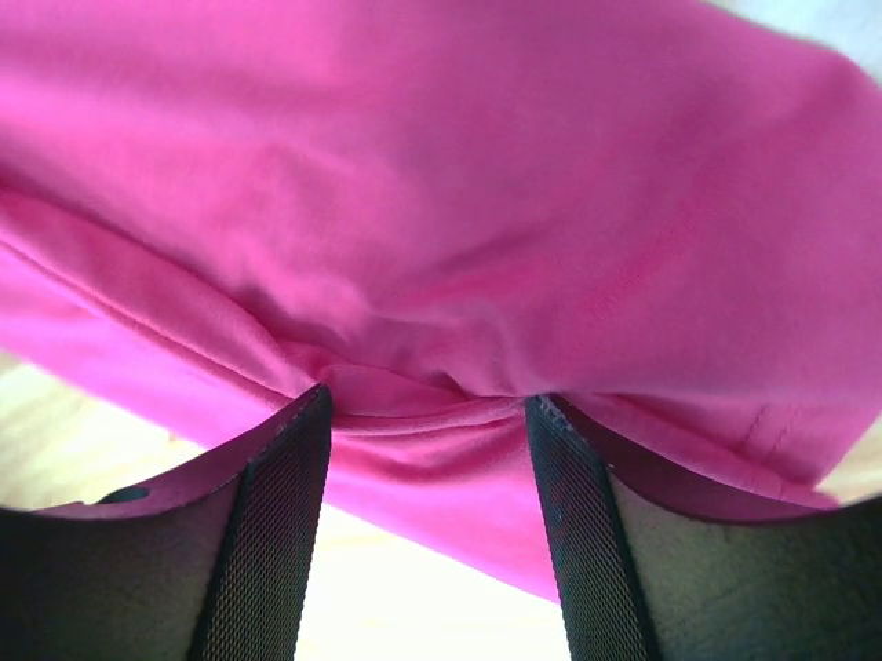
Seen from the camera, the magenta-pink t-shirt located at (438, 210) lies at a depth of 12 cm.
